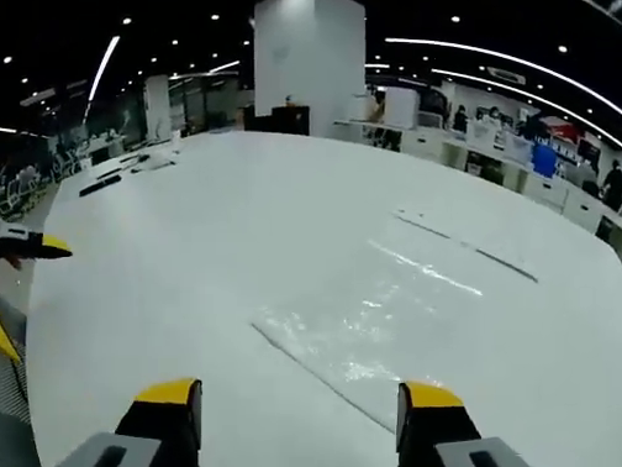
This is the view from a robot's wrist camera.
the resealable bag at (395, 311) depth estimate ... 24.9 centimeters
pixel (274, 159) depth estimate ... 81.0 centimeters
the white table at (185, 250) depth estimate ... 33.6 centimeters
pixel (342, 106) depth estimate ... 286.4 centimeters
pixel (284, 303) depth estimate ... 25.7 centimeters
